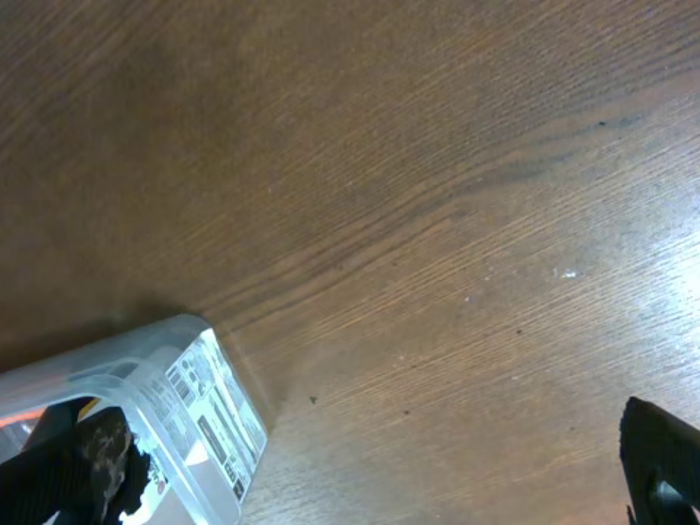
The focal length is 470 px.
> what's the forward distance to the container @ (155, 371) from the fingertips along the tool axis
4.9 in
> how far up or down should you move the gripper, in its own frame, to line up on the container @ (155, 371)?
down by 3.2 in
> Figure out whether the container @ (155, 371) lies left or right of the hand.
left
